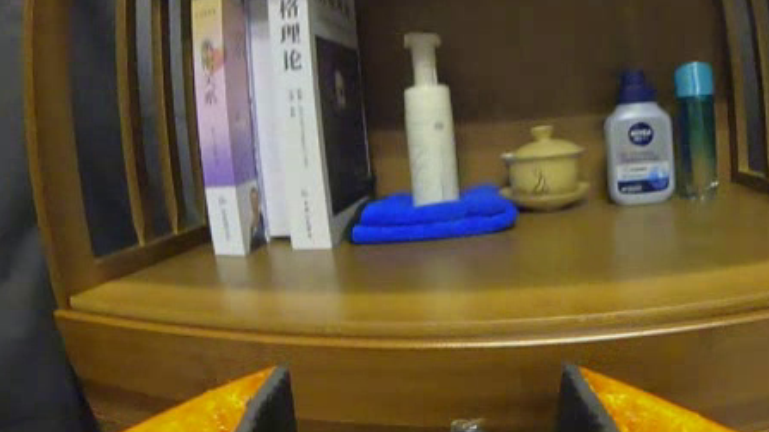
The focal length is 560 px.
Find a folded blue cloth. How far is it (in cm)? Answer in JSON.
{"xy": [436, 216], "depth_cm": 45.1}
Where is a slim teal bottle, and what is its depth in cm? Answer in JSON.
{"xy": [694, 128], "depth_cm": 49.0}
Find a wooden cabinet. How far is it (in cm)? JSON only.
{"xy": [492, 338], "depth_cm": 25.3}
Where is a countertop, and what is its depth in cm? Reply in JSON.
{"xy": [527, 269], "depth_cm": 34.5}
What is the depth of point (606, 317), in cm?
25.4
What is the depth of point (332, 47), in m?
0.49
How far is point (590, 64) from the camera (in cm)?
58.2
